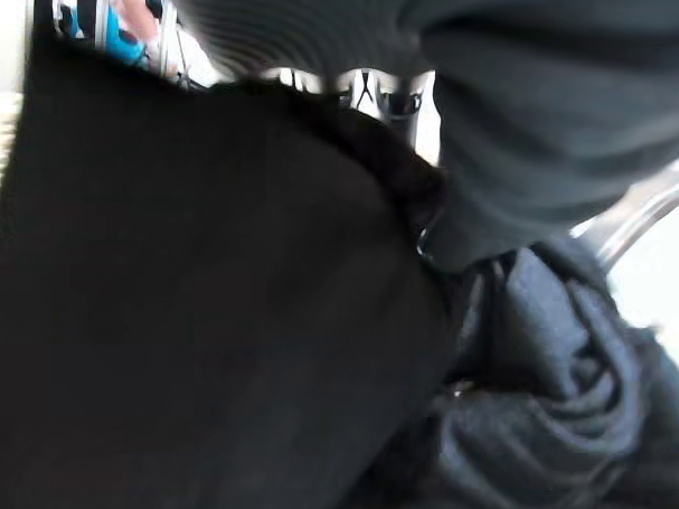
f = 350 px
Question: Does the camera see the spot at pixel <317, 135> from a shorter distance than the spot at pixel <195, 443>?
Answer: Nope.

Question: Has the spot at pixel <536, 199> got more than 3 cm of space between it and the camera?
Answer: Yep.

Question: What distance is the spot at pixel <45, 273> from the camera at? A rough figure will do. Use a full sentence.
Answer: The distance from the camera to the spot at pixel <45, 273> comes out to 6 cm.

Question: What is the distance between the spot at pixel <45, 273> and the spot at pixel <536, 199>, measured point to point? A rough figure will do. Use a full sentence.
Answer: The distance from the spot at pixel <45, 273> to the spot at pixel <536, 199> is 9 cm.

